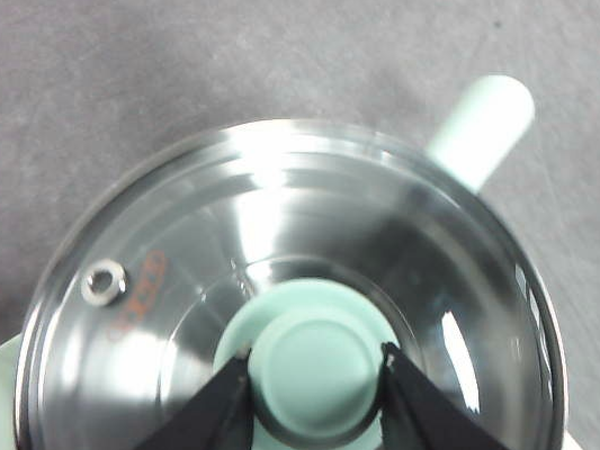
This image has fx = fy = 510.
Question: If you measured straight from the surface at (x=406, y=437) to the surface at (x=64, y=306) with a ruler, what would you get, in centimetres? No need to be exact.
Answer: 11 centimetres

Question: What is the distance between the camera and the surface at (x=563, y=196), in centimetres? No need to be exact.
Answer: 34 centimetres

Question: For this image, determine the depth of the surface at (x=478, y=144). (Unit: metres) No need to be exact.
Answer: 0.21 metres

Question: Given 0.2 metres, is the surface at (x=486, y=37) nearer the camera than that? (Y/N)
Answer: N

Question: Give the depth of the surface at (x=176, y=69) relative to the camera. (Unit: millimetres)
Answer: 362 millimetres

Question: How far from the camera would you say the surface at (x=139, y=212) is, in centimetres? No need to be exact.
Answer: 16 centimetres

